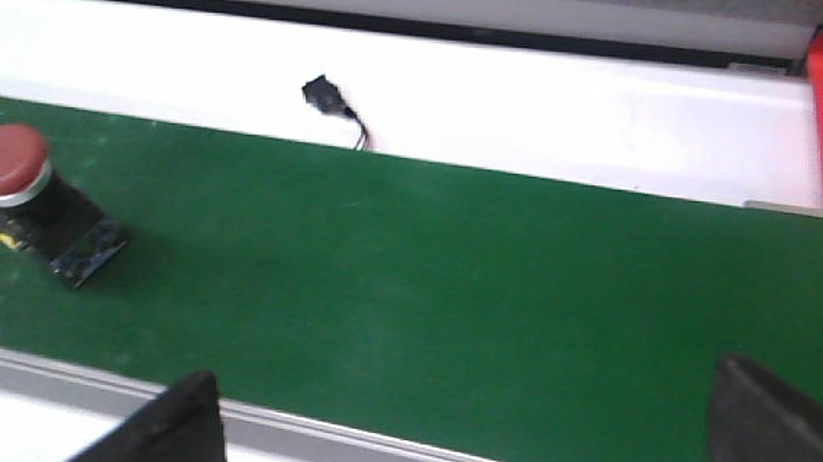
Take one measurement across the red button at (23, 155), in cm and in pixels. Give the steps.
Real span ≈ 2.9 cm
Opposite edges: (23, 125), (23, 190)
Apparent span = 190 − 125 = 65 px
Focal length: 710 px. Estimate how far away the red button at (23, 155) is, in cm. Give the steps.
Depth = focal length × real span / apparent span = 710 × 2.9 / 65 = 31.7 cm
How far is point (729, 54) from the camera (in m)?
0.502
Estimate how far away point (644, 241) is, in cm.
34.3
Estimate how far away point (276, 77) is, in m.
0.520
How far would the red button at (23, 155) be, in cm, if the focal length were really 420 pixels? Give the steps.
Depth = focal length × real span / apparent span = 420 × 2.9 / 65 = 18.7 cm
